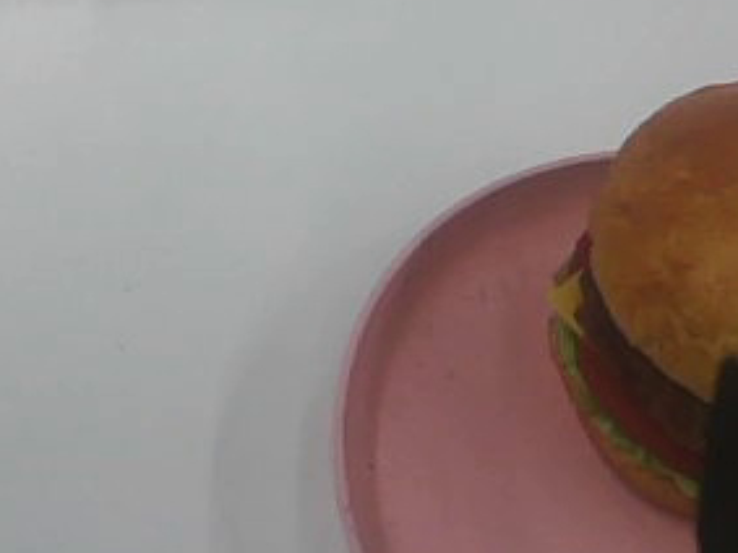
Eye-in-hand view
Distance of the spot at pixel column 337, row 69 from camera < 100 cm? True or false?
True
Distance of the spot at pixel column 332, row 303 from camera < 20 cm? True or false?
False
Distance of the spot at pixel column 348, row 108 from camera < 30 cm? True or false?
False
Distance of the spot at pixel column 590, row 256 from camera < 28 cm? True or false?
False
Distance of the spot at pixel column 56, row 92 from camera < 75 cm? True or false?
True
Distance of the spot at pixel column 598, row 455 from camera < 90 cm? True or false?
True
